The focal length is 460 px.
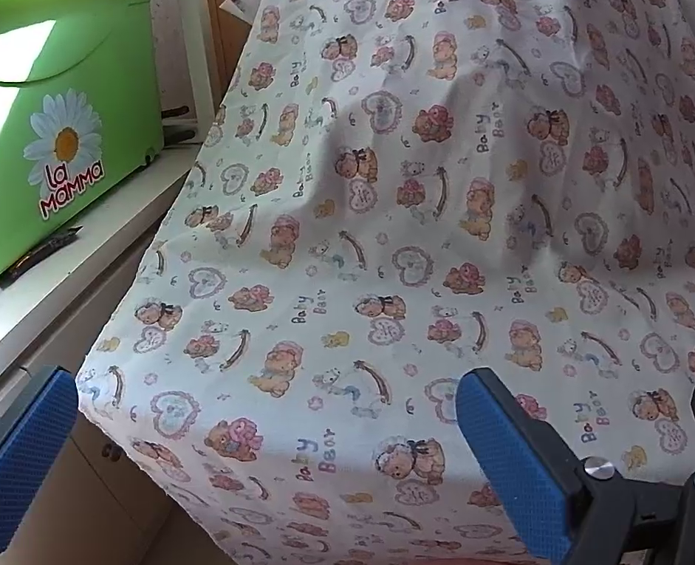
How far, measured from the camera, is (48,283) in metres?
0.332

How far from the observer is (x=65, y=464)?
353 mm

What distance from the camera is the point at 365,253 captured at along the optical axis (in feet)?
1.230

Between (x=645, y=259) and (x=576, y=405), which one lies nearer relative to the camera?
(x=576, y=405)

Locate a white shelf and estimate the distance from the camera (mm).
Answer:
(60, 307), 338 mm

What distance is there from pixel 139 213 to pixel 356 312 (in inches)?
10.28

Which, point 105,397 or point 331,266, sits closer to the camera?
point 105,397

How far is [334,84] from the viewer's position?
0.385 m

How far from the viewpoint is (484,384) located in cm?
10.4

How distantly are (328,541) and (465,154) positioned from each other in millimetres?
333

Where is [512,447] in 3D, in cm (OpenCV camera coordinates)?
(3.5, 3.4, 8.7)

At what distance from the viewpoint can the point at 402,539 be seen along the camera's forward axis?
297mm

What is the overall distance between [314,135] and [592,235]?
26.1 cm

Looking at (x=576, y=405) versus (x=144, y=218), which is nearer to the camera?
(x=576, y=405)

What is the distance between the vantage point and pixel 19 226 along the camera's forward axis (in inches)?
13.09

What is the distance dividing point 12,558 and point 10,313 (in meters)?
0.238

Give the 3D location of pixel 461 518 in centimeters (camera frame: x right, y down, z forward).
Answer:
(7.4, 14.3, 24.5)

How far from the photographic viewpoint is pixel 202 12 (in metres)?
0.487
